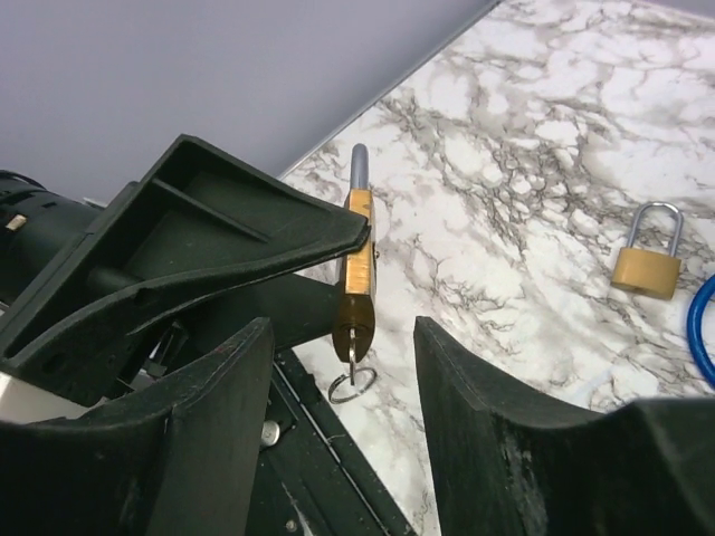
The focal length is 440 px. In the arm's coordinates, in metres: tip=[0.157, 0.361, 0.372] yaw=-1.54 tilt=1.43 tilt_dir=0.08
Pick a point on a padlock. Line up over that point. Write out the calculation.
Padlock: pixel (644, 273)
Going straight down, the gripper lands at: (466, 465)
Error right in the image ≈ 0.208 m
Error up in the image ≈ 0.171 m
Image right, in the arm's axes = (cos(yaw), sin(yaw)) = (cos(-1.54), sin(-1.54)) = (0.031, -1.000)
Image up, in the arm's axes = (-sin(yaw), cos(yaw)) = (1.000, 0.031)
Move = error right × image right + error up × image up = 0.208 × (0.031, -1.000) + 0.171 × (1.000, 0.031) = (0.177, -0.203) m
Target = tip + move = (0.157, 0.361) + (0.177, -0.203) = (0.334, 0.158) m
Distance to move = √(0.177² + (-0.203)²) = 0.269 m
Already lined up (within 0.02 m)? 0.269 ≥ 0.02, so no
